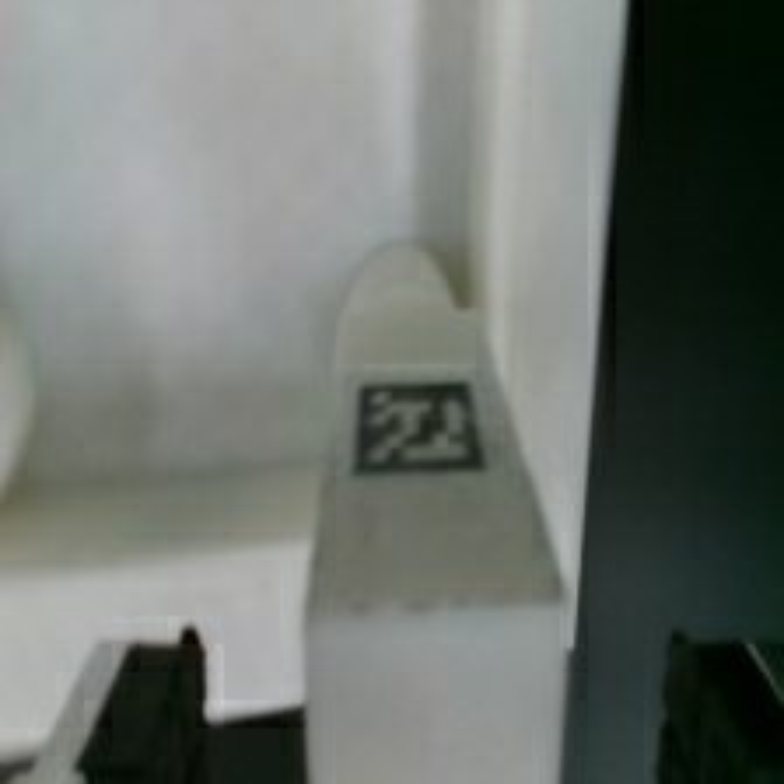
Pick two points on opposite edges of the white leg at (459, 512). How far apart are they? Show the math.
Actual size ≈ 3.2 cm
Edge pixels: (320, 512), (540, 512)
Size in pixels = 540 − 320 = 220 px
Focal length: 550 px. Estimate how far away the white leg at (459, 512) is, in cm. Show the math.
Distance from the camera = focal length × actual size / size in pixels = 550 × 3.2 / 220 = 8.0 cm
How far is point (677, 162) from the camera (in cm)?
15.7
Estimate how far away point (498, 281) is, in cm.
12.8
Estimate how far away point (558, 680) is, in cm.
7.3
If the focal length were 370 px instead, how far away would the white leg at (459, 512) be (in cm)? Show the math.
Distance from the camera = focal length × actual size / size in pixels = 370 × 3.2 / 220 = 5.4 cm
